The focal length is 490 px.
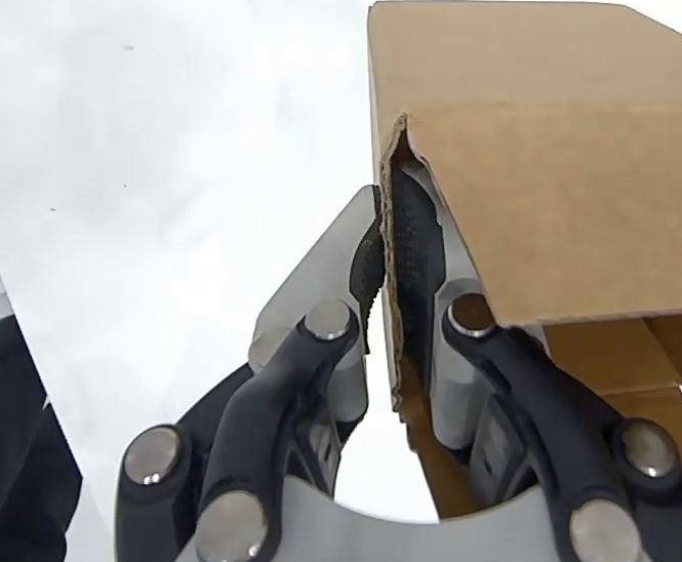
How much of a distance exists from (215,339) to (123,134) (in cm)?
16.5

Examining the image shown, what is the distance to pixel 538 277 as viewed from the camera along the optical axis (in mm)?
63

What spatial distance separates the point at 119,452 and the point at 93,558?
1.334m

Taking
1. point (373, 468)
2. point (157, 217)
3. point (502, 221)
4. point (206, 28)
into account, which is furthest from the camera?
point (373, 468)

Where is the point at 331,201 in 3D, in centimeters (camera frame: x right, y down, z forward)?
(-1.0, -5.7, 36.1)

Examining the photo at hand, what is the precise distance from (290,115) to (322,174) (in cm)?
4.7

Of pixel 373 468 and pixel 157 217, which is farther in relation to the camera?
pixel 373 468

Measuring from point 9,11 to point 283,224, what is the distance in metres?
0.214

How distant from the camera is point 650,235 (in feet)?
0.215

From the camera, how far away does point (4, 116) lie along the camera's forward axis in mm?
340

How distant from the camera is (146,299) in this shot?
1.307 feet

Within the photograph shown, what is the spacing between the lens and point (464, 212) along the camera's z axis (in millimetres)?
70

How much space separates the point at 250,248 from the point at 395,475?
0.809 ft

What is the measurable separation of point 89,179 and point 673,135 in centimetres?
36.6

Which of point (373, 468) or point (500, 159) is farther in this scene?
point (373, 468)

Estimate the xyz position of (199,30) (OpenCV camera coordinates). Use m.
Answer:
(-0.094, -0.160, 0.313)

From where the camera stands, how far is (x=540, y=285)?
0.062m

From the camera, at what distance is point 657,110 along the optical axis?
8.2 centimetres

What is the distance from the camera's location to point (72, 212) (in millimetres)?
369

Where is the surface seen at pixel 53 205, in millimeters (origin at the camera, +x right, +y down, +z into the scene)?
(-197, -53, 367)

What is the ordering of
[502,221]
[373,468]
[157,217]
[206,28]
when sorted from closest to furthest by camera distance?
[502,221] → [206,28] → [157,217] → [373,468]

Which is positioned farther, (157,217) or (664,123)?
(157,217)

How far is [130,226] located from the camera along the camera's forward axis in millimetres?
373
